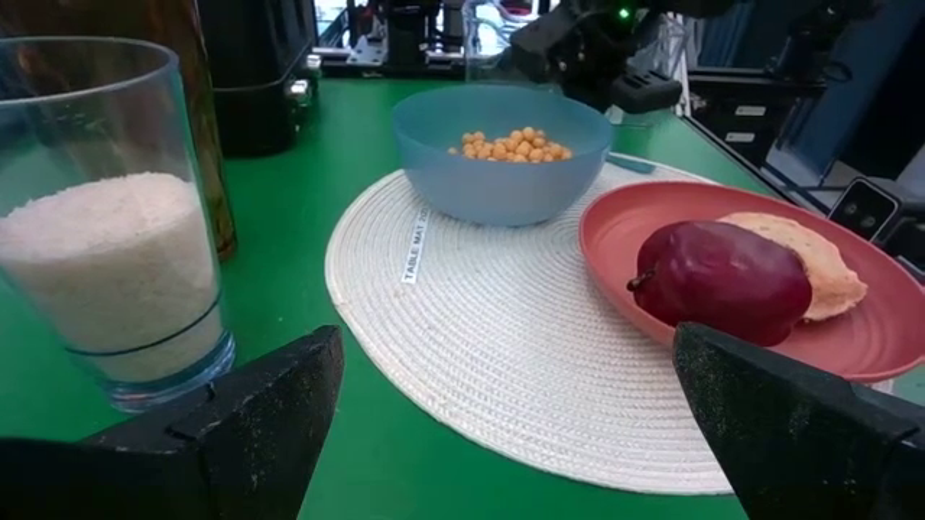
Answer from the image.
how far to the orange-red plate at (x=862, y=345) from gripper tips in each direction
208 mm to the right, 74 mm down and 129 mm forward
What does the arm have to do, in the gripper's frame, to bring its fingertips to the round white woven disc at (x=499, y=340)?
8 mm to the right, 76 mm down and 139 mm forward
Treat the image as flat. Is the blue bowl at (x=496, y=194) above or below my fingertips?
above
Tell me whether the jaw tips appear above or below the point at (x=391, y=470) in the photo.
above
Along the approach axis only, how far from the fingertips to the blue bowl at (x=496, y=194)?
approx. 210 mm
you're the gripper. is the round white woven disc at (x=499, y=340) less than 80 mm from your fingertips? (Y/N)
N
